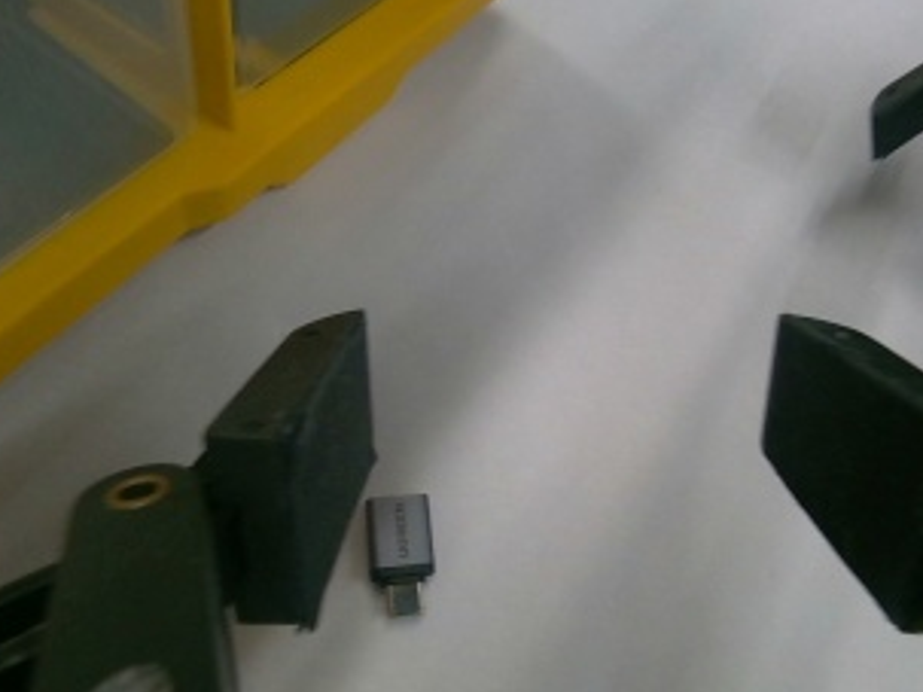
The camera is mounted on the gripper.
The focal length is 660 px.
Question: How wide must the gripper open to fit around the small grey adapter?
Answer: 1.4 centimetres.

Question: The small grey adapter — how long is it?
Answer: 2.6 centimetres.

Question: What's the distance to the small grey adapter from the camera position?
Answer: 15.0 centimetres.

